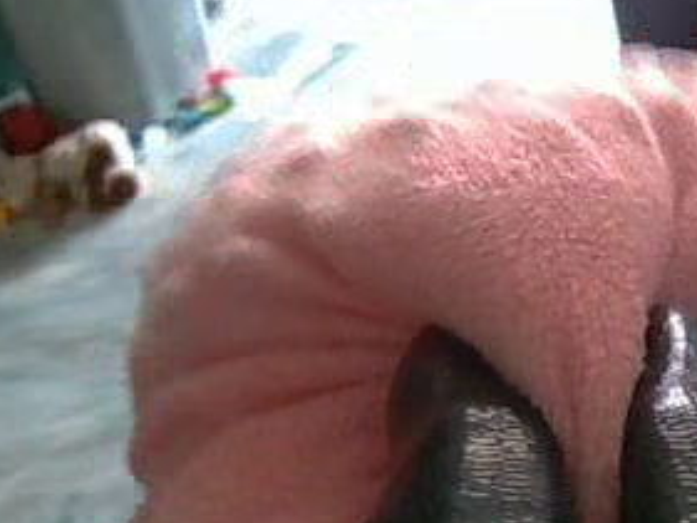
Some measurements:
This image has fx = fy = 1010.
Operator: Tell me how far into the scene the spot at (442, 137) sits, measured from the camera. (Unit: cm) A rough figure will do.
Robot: 10 centimeters
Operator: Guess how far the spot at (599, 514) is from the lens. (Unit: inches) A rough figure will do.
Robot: 3 inches
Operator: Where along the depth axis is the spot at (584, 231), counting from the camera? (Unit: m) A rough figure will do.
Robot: 0.09 meters
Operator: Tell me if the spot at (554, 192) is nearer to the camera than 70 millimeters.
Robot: nope
